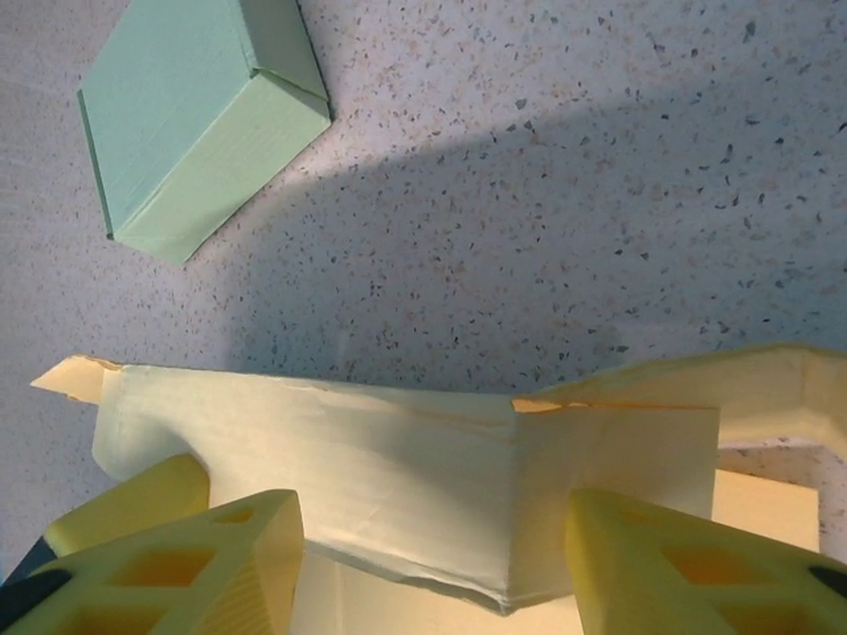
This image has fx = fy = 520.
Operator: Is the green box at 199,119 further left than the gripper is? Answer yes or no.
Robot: yes
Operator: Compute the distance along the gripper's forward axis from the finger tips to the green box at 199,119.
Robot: 0.183 metres
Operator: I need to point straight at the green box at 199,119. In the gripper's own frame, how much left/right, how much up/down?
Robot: left by 0.105 metres; up by 0.052 metres
